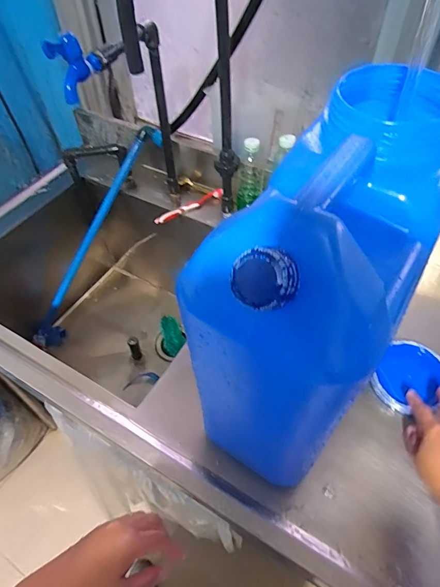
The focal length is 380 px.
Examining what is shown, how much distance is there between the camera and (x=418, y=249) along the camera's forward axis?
0.334m

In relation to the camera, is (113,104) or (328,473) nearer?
(328,473)

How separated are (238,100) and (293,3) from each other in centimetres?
20.0

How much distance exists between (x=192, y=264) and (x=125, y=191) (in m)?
0.801

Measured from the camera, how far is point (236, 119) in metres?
0.856

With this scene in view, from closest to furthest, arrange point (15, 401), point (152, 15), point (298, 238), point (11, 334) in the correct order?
point (298, 238), point (152, 15), point (11, 334), point (15, 401)

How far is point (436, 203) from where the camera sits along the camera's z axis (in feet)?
1.091

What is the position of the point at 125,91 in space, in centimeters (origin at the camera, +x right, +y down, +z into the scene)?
(-26.6, -57.0, 106.7)

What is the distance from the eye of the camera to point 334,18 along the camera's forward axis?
693 mm

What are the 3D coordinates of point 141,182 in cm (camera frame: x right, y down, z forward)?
(-21.2, -29.9, 102.0)

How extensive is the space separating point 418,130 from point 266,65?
1.896 feet

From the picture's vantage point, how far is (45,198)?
0.980 meters

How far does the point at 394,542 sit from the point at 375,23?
2.691ft

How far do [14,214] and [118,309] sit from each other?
0.405 m

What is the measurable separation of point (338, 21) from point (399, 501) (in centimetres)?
81.5

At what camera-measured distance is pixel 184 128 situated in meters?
1.004

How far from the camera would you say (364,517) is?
0.558 m

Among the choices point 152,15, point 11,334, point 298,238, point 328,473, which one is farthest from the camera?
point 11,334

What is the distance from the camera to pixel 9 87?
3.255ft

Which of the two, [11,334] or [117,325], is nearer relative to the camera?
[11,334]

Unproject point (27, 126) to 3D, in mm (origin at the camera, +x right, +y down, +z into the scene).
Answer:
(-558, -482, 1096)

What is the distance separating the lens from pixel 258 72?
0.801 meters

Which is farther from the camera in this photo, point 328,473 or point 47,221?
point 47,221
